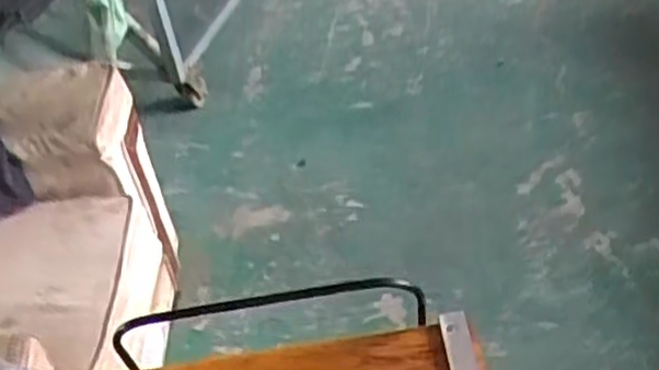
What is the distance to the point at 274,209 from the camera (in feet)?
8.12

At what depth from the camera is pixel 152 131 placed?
109.57 inches

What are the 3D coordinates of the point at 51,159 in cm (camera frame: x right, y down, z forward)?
(-57.6, -5.1, 175.0)

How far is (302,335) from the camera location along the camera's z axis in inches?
81.90

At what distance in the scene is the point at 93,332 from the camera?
1.62 metres

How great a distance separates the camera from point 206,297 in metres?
2.21

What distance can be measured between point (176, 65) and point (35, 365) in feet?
4.96

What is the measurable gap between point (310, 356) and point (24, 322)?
902 millimetres

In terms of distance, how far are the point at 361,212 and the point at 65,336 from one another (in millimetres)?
1024

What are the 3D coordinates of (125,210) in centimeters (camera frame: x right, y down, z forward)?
(-45.3, 5.9, 185.9)

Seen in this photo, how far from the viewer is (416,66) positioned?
2.62m

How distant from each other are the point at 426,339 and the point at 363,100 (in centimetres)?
180.1

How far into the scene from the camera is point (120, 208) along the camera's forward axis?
1848mm

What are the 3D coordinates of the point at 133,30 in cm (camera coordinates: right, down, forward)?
(-57.3, -44.8, 249.2)

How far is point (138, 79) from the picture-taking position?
8.794 feet

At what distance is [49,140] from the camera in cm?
173.4
